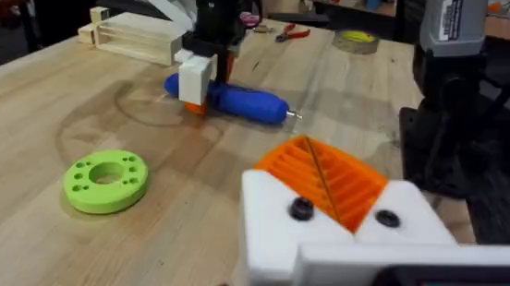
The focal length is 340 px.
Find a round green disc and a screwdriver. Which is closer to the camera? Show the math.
Round green disc: at (104, 181), depth ~ 38.6 cm
Screwdriver: at (252, 104), depth ~ 49.6 cm
Depths: 38.6 < 49.6
Closer: round green disc
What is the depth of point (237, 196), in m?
0.385
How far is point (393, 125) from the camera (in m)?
0.535
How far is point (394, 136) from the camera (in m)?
0.512
